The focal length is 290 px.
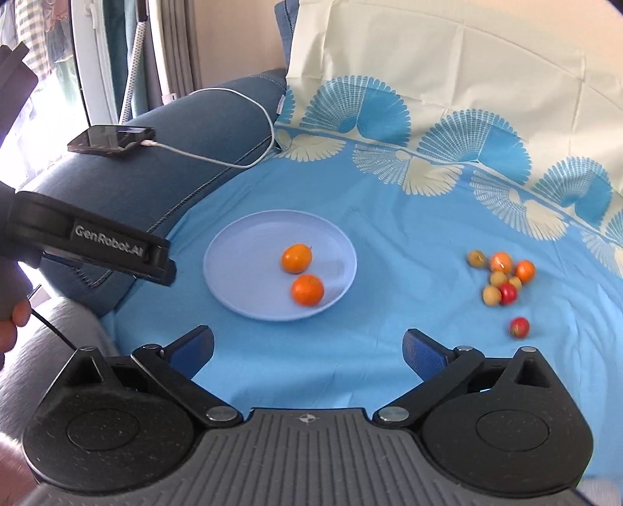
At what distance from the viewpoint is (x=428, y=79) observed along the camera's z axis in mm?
497

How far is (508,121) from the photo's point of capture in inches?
18.31

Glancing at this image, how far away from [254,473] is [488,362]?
0.256 ft

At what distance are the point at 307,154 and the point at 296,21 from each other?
0.368 meters

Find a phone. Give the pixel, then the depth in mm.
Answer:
(111, 140), 315 mm

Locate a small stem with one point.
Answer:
[311, 247]

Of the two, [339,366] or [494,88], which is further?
[494,88]

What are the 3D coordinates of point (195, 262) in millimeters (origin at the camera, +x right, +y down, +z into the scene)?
(-155, 1, 379)

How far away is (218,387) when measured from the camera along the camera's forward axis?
254mm

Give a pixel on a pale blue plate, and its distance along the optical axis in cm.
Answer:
(241, 265), 37.2 cm

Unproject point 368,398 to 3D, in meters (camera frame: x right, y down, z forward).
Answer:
(0.057, 0.132, 0.255)

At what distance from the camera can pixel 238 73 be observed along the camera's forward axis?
0.833 m

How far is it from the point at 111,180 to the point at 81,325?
18.3cm

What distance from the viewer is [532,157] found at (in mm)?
457

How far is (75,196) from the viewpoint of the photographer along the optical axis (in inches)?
10.34

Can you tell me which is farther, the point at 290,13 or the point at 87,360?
the point at 290,13

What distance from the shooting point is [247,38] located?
0.726 meters

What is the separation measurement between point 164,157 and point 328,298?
30.1 cm

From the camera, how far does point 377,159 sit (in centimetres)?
58.7

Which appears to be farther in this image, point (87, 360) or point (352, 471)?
point (87, 360)
